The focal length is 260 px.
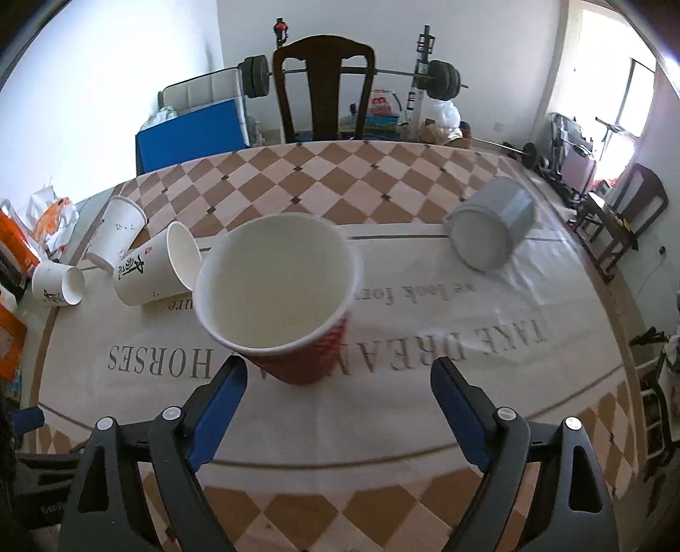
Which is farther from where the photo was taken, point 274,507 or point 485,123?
point 485,123

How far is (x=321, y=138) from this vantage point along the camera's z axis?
40.26 inches

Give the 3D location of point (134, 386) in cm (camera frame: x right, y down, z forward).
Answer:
(-20.3, 9.7, 18.9)

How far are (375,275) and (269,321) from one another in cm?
13.9

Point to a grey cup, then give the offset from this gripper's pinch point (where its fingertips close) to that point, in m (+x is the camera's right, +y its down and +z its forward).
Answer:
(490, 229), offset (0.151, -0.096, 0.096)

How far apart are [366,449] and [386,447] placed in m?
0.016

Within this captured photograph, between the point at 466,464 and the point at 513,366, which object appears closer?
the point at 466,464

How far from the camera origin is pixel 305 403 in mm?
195

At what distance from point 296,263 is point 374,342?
0.364ft

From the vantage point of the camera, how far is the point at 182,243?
0.236 m

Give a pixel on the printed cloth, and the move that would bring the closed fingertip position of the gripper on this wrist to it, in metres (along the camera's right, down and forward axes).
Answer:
(424, 407), offset (0.070, 0.062, 0.063)

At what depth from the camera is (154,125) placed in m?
0.712

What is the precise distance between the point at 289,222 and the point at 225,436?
0.569 ft

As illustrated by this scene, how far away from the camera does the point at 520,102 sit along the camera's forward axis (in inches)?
63.17

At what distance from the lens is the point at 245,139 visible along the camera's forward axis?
0.957 m

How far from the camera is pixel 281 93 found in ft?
2.752

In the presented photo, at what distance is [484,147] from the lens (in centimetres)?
210.7

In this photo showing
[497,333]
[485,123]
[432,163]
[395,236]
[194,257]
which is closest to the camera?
[497,333]

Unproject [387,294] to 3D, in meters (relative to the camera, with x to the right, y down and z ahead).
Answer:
(0.048, 0.006, 0.253)
